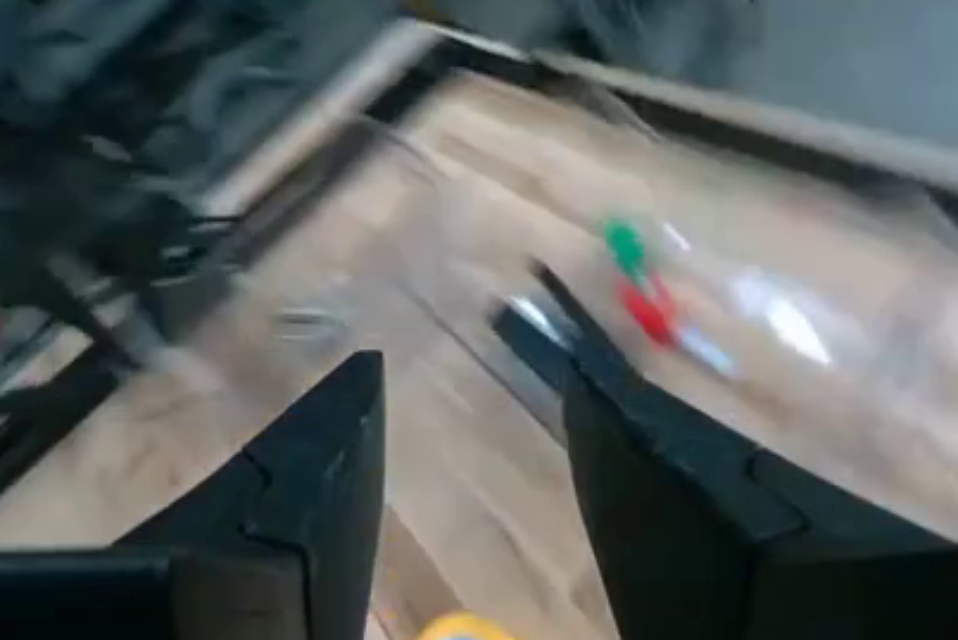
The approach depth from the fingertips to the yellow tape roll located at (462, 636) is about 183 mm.
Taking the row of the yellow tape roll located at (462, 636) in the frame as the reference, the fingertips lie above it.
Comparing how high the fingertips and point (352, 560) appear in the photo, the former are higher.
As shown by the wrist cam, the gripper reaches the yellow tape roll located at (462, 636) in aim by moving down.
